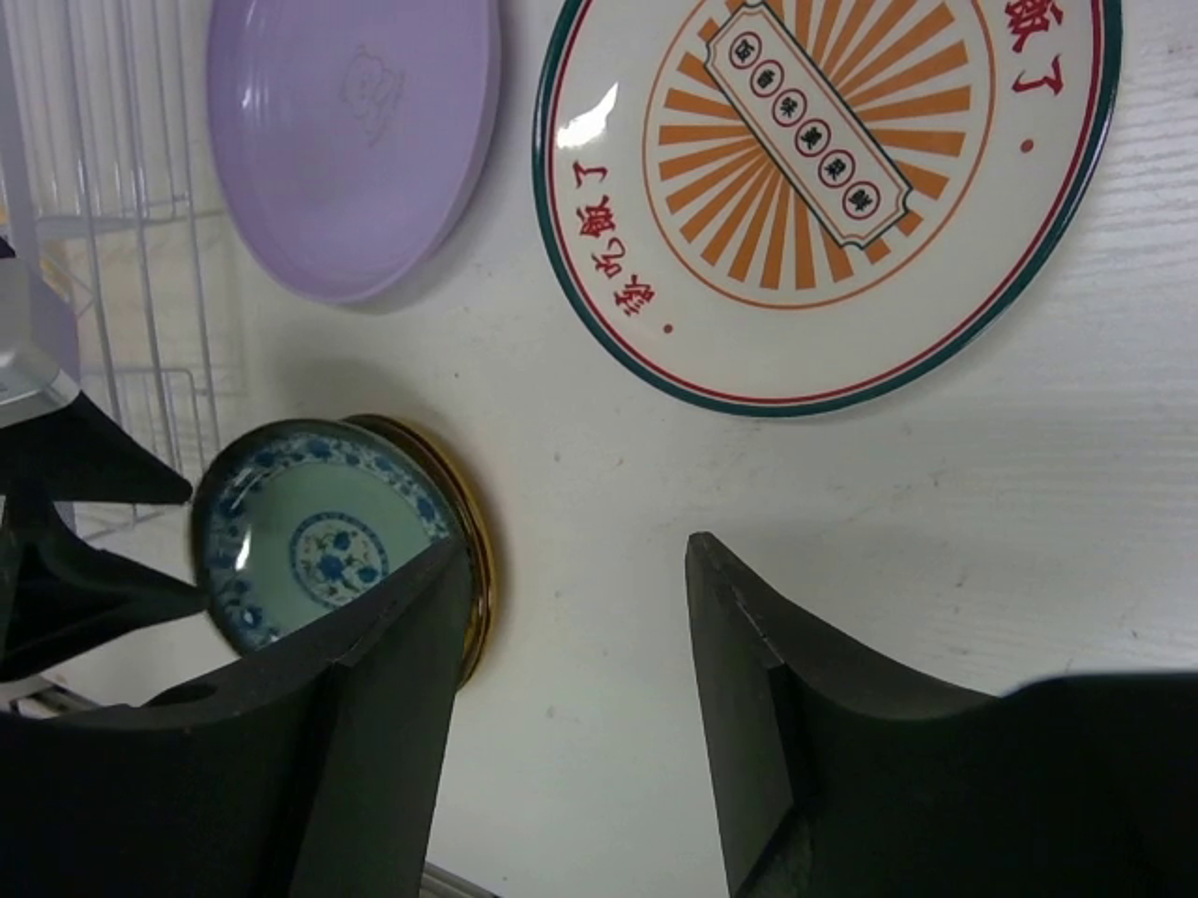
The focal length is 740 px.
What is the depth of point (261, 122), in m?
0.40
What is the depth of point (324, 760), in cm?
7.2
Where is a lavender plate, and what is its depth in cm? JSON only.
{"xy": [350, 111], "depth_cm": 35.6}
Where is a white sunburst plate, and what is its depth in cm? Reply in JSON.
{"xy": [796, 195], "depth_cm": 23.3}
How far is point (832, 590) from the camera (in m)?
0.26
